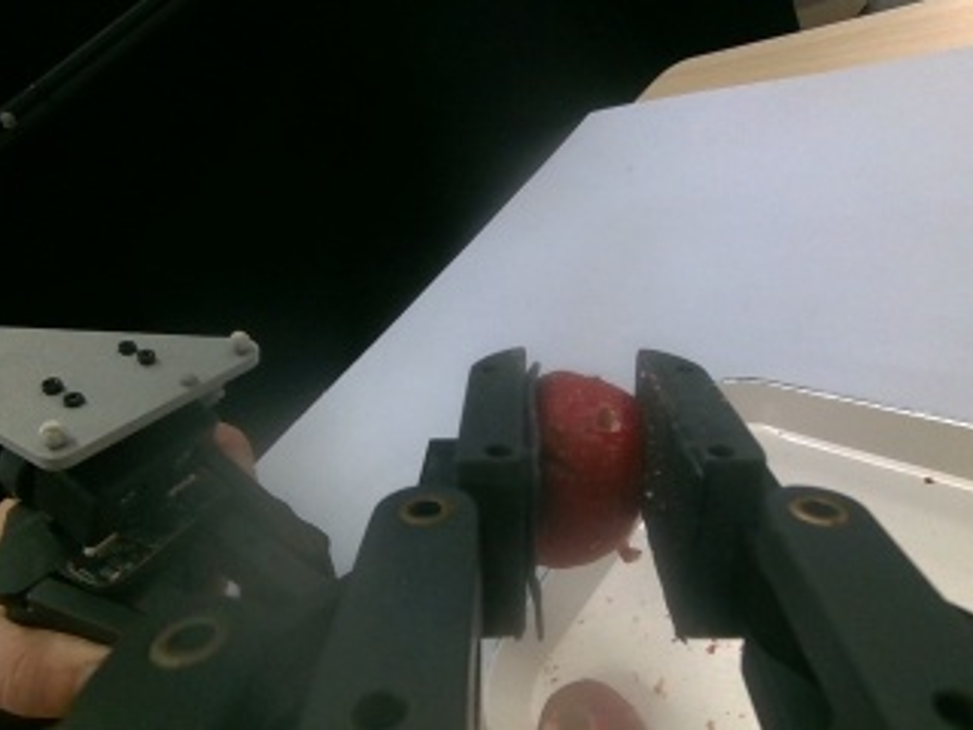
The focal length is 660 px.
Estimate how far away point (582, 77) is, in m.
1.056
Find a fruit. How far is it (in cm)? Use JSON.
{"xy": [588, 412], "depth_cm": 9.7}
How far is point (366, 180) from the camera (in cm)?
102.0
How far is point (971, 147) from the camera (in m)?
0.278
